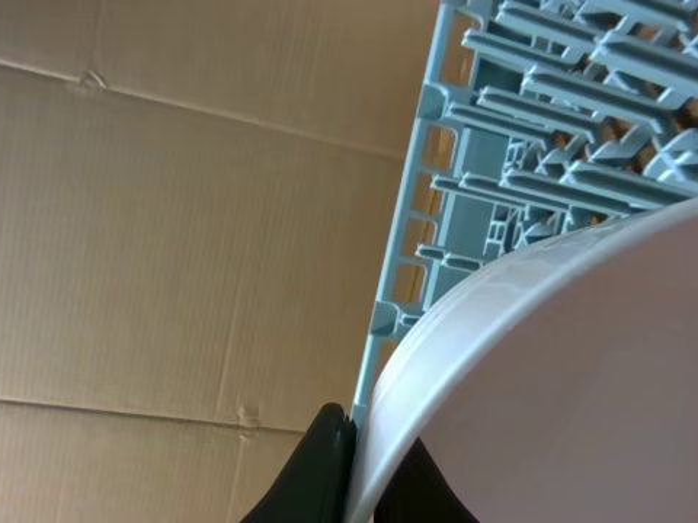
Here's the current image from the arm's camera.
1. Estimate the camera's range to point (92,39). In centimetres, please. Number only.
51.7
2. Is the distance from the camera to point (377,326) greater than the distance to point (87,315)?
nope
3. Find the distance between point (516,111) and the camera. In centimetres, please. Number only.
29.7
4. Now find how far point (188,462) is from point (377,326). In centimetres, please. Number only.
36.4
